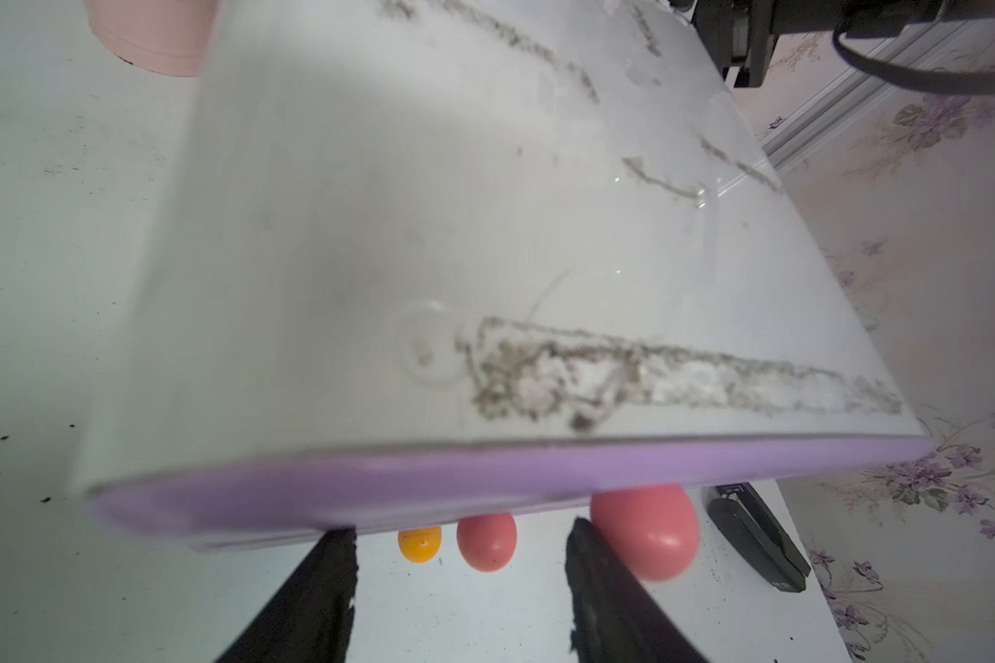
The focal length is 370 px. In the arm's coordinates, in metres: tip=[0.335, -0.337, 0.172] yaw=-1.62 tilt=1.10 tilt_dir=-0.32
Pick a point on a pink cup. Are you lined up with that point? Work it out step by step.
Pink cup: at (155, 33)
Spot straight below the gripper: (333, 559)
Gap right in the picture: about -0.200 m
Gap up in the picture: about 0.328 m
Picture right, in the arm's axes = (cos(yaw), sin(yaw)) = (cos(-1.62), sin(-1.62)) = (-0.049, -0.999)
Picture up, in the arm's axes = (-sin(yaw), cos(yaw)) = (0.999, -0.049)
Move = gap right * picture right + gap up * picture up = -0.200 * (-0.049, -0.999) + 0.328 * (0.999, -0.049) = (0.337, 0.184) m
New position = tip + move = (0.335, -0.337) + (0.337, 0.184) = (0.672, -0.153) m
Length of the move = sqrt(0.337^2 + 0.184^2) = 0.384 m
Lined up (within 0.02 m)? 0.384 >= 0.02, so no
